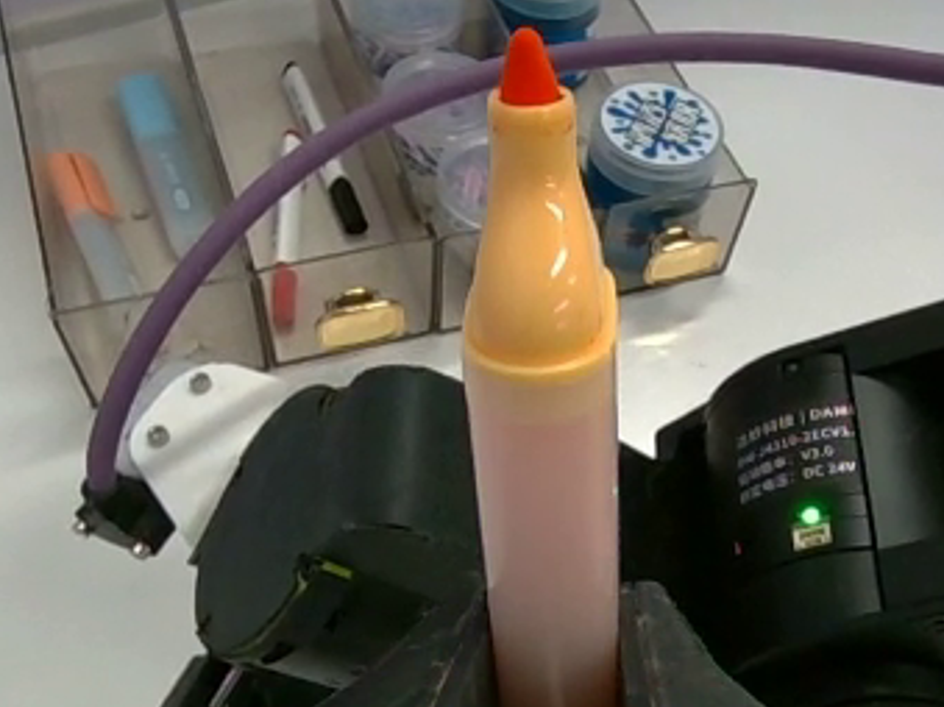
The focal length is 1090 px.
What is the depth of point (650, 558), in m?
0.23
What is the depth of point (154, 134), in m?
0.54
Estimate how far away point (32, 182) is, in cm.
47.1
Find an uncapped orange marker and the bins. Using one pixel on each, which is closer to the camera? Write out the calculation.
Uncapped orange marker: pixel (541, 466), depth: about 10.1 cm
Bins: pixel (34, 104), depth: about 53.8 cm
Compare the depths: 10.1 < 53.8
Closer to the camera: uncapped orange marker
